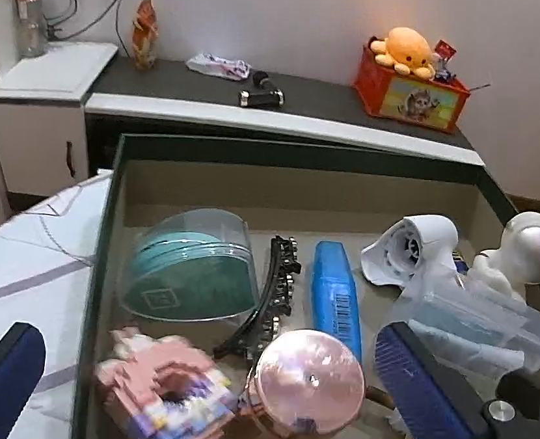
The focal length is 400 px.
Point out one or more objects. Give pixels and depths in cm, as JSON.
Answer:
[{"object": "blue case", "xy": [337, 296], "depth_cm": 21.8}, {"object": "dark-rimmed tray", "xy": [347, 160], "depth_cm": 26.9}, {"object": "orange plush octopus", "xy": [405, 46], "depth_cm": 103.3}, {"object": "pink brick-built toy", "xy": [164, 397], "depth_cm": 15.6}, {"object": "low worktop", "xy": [324, 104], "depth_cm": 114.9}, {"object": "red box", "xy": [412, 95], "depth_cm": 111.8}]

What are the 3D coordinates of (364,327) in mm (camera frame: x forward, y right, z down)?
(227, 57, 63)

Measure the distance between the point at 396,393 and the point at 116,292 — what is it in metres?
0.15

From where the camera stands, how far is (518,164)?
1.59 meters

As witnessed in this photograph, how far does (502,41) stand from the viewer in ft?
3.96

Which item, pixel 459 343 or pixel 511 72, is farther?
pixel 511 72

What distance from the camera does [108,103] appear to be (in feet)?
3.06

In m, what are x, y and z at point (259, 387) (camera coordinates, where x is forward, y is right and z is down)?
(0.136, -0.002, 0.060)

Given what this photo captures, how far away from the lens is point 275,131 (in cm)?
99.3

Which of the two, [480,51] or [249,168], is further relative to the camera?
[480,51]

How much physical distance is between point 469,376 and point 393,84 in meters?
1.06

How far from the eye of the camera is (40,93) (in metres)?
0.87

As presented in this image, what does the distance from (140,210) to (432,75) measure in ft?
3.65

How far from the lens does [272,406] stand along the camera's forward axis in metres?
0.13

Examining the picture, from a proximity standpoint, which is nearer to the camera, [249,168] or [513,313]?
[513,313]

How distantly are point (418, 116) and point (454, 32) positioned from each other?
1.245ft

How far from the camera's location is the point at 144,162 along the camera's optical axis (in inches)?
9.35

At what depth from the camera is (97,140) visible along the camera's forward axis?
0.98 metres
